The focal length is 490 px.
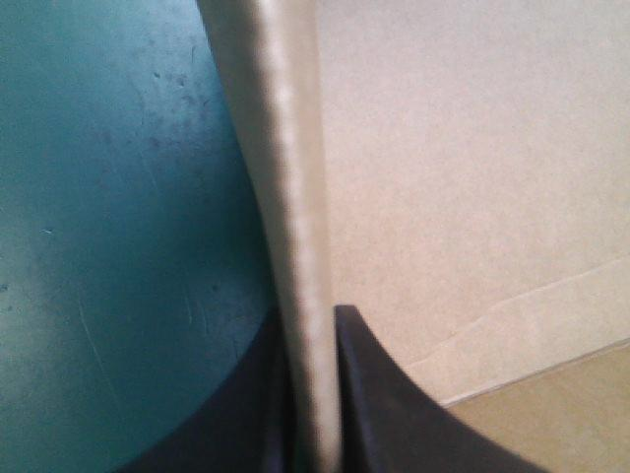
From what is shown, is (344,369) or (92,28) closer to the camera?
(344,369)

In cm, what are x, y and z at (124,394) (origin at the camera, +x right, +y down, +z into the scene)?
(-8.0, 7.9, 21.2)

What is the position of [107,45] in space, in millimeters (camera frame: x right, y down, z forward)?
(-82, -67, 199)

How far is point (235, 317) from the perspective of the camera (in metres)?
0.22

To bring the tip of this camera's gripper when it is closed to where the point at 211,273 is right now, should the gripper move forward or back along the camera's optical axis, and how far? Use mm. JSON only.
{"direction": "forward", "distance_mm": 95}

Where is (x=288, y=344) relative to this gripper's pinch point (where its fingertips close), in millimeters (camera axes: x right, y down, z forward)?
(-6, -6, -25)

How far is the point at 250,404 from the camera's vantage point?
2.95 inches

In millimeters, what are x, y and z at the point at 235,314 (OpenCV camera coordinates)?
(-34, 46, 219)

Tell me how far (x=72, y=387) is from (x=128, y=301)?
43 mm

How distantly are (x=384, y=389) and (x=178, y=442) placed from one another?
32 mm

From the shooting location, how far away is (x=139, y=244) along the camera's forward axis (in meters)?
0.21

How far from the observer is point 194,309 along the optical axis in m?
0.21

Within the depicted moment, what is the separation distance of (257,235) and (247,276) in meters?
0.02

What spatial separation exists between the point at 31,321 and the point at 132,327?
0.04 metres

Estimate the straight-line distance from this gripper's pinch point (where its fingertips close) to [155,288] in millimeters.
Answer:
114

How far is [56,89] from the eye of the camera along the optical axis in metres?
0.20

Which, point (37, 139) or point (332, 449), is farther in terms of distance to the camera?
point (37, 139)

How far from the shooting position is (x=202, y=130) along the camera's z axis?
209 millimetres

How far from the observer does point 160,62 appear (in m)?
0.20

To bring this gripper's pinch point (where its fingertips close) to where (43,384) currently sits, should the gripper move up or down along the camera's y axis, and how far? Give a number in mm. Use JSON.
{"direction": "down", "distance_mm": 40}

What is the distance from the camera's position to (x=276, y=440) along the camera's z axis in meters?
0.07

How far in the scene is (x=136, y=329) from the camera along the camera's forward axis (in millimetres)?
210

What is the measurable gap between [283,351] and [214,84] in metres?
0.15

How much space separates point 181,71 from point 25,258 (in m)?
0.10

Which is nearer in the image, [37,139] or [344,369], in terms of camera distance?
[344,369]
